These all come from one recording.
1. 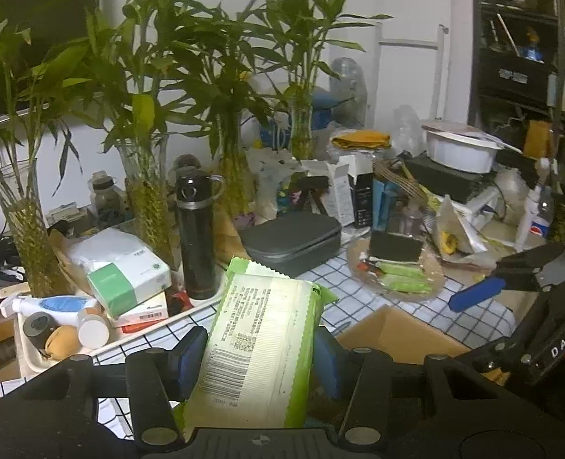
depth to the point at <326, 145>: 113.0 centimeters.
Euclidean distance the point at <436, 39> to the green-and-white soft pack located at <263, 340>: 143.0 centimeters.
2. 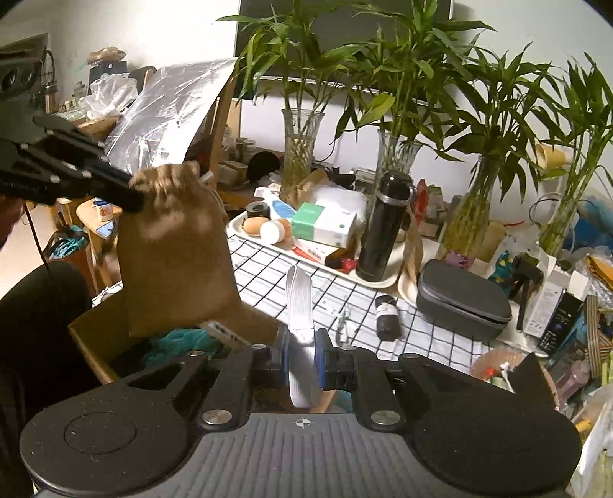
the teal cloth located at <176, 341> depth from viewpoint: 31.3 centimeters.
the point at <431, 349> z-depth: 47.8 centimeters.
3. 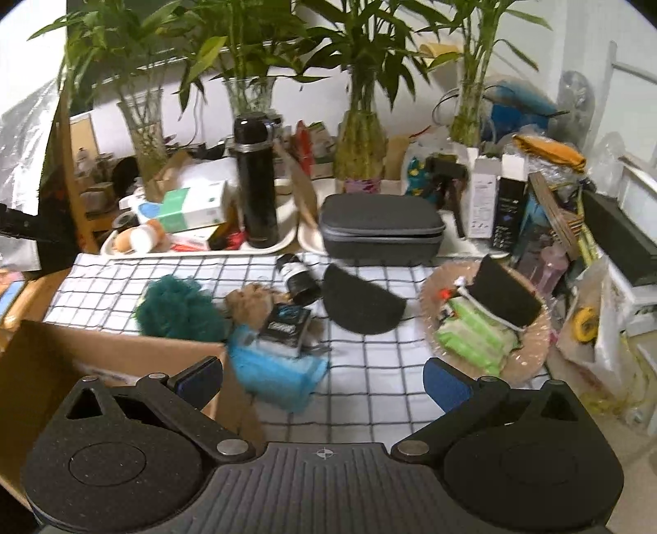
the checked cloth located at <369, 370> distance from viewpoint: 37.7 centimeters.
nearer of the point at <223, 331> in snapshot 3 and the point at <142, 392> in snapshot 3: The point at <142, 392> in snapshot 3.
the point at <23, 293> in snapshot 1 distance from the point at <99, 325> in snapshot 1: 26.7 centimeters.
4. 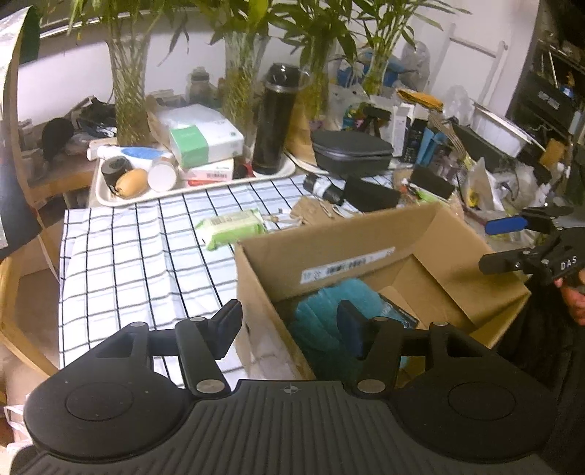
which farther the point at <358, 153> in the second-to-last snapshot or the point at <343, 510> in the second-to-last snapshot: The point at <358, 153> in the second-to-last snapshot.
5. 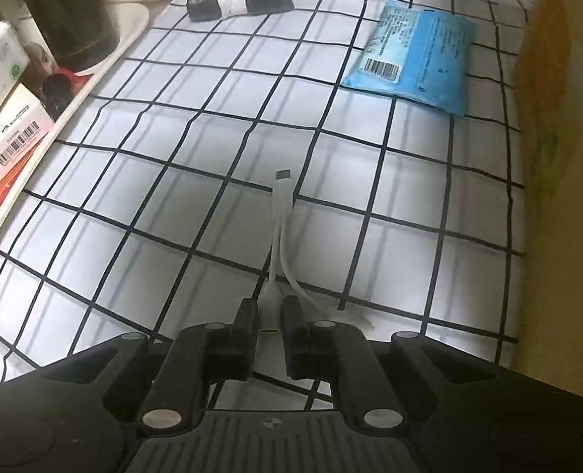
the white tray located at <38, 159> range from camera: 20.6 centimeters.
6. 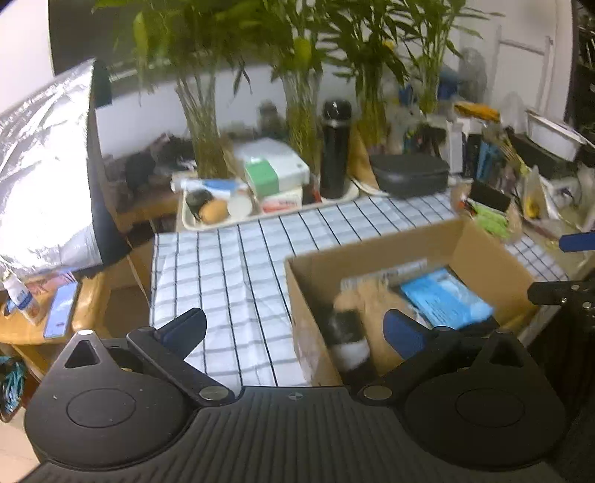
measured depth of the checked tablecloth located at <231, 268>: 50.0 centimeters.
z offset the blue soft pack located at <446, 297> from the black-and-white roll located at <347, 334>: 6.4 centimeters.
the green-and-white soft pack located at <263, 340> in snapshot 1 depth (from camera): 13.2 centimeters.
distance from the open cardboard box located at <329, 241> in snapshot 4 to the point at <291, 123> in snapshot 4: 43.7 centimeters.
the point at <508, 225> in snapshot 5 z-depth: 18.1 centimeters.
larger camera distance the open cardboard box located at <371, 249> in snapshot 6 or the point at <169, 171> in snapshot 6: The point at <169, 171> in snapshot 6.
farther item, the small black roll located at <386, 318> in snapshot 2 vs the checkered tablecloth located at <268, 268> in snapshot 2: The checkered tablecloth.
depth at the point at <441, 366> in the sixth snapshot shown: 7.2 centimeters.
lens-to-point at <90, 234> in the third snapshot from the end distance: 35.9 centimeters.
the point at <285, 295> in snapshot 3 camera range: 46.4 centimeters.
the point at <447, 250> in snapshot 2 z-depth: 65.0 centimeters.
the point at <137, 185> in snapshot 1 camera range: 62.6 centimeters.
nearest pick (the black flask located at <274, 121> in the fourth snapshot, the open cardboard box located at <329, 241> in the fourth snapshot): The open cardboard box.
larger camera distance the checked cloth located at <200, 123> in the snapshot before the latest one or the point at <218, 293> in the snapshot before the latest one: The checked cloth located at <200, 123> in the snapshot before the latest one.
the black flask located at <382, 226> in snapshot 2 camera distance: 54.2 centimeters.
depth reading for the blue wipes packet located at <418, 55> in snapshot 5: 22.8 centimeters.
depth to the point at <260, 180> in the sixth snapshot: 58.6 centimeters.
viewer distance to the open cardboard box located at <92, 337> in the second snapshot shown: 26.0 centimeters.
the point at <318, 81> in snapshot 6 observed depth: 59.3 centimeters.
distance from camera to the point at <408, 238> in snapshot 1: 76.0 centimeters.
